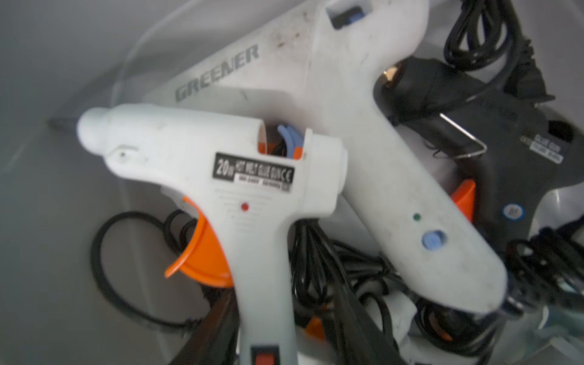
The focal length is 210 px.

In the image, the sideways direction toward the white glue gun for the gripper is left.
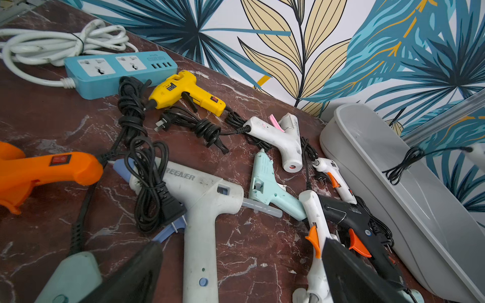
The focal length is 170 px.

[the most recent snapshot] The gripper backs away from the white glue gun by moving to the left.
